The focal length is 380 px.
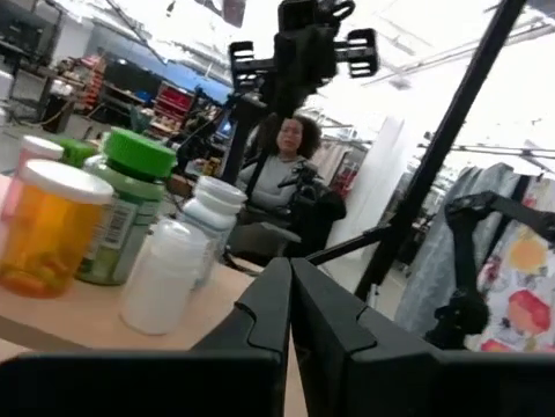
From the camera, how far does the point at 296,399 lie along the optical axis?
0.23 m

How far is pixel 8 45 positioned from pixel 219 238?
5870mm

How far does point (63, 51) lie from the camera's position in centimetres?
488.2

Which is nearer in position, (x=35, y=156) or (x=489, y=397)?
(x=489, y=397)

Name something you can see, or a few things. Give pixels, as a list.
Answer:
- person [287, 146]

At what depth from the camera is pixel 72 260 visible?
21.4 centimetres

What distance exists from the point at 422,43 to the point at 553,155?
177.8cm

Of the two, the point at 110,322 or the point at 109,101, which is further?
the point at 109,101

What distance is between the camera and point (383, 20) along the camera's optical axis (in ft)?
13.85

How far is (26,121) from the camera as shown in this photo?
4.88 metres

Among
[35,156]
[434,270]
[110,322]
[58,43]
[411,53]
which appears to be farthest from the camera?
[58,43]

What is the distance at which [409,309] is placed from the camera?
311.3 centimetres

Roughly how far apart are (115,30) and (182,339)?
5.71 m

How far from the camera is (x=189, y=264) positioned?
215mm

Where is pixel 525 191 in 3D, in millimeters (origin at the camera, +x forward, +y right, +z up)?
(2588, 1674, 113)

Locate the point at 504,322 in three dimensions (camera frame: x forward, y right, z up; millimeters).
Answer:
(2333, 1390, -699)

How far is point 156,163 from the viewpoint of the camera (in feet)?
0.78

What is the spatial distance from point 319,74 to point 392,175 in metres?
4.73
